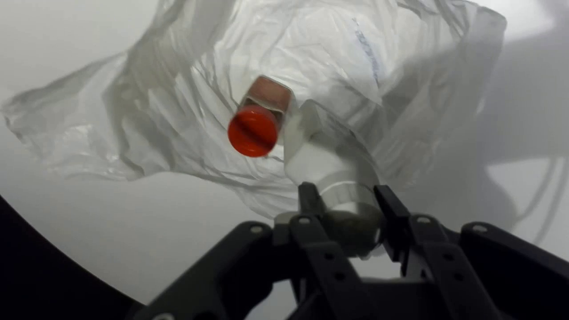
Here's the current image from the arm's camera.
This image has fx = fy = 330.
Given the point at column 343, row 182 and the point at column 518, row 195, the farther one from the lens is the point at column 518, row 195.
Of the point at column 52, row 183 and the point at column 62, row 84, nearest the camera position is the point at column 62, row 84.
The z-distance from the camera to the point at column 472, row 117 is 36.5 cm.
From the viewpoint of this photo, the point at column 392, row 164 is 33.4 cm away.
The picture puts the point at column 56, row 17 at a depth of 35.9 cm.
